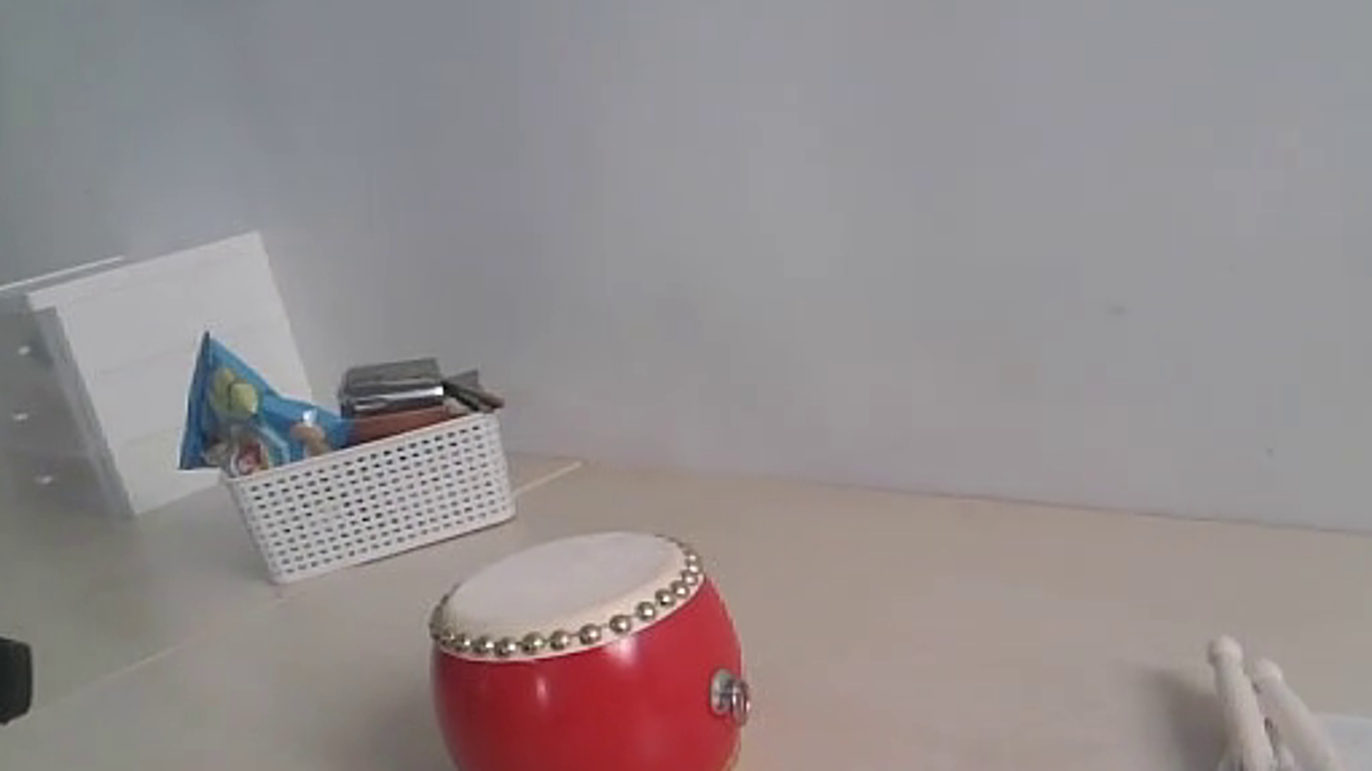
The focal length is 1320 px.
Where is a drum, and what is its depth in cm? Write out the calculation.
Pixel: (586, 681)
Edge pixels: (446, 743), (733, 630)
Apparent size = √((733 - 446)² + (743 - 630)²) = 308 px
True size ≈ 13.7 cm
Depth = focal length × true size / apparent size = 1320 × 13.7 / 308 = 58.7 cm
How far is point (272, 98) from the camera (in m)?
1.313
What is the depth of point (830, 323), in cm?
91.6
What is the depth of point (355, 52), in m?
1.183
